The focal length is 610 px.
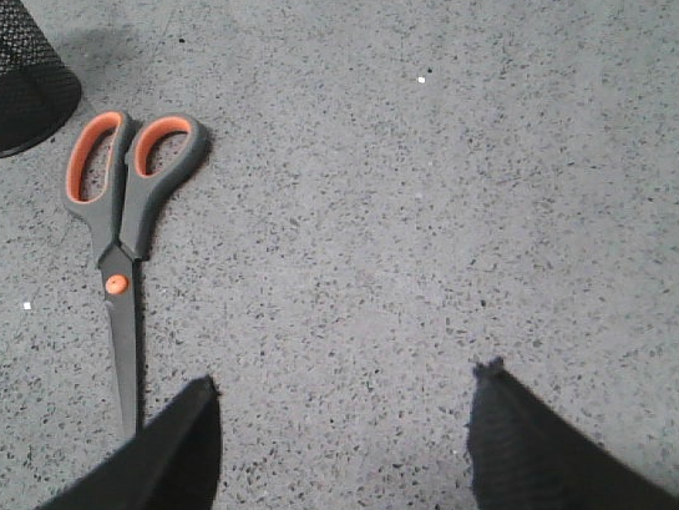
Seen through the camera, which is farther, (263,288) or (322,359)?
(263,288)

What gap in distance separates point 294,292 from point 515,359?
3.93 inches

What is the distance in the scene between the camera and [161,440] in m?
0.089

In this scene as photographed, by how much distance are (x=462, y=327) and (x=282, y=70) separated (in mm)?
203

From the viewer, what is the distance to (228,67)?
0.380 m

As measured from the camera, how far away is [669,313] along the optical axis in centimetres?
23.8

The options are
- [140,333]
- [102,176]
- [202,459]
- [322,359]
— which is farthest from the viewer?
[102,176]

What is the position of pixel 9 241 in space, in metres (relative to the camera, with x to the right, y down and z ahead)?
(-0.175, -0.007, 0.330)

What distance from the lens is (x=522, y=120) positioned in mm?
309

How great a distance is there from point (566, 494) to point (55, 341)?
26.6cm

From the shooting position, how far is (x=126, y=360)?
0.269m

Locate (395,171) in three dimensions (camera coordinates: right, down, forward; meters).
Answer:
(0.028, -0.042, 0.306)

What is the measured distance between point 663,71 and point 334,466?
0.827ft

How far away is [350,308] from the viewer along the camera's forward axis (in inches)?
10.48

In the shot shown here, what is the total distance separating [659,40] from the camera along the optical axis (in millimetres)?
322

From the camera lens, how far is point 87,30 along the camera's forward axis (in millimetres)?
435

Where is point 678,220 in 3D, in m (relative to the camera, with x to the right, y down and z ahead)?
(0.145, -0.015, 0.260)

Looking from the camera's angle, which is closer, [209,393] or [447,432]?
[209,393]

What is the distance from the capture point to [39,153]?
1.201 feet

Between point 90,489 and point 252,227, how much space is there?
230 mm

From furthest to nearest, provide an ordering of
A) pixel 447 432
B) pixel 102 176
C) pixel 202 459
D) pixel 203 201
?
pixel 102 176 → pixel 203 201 → pixel 447 432 → pixel 202 459

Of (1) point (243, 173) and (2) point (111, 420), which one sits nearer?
(2) point (111, 420)

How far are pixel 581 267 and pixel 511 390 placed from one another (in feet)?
0.564
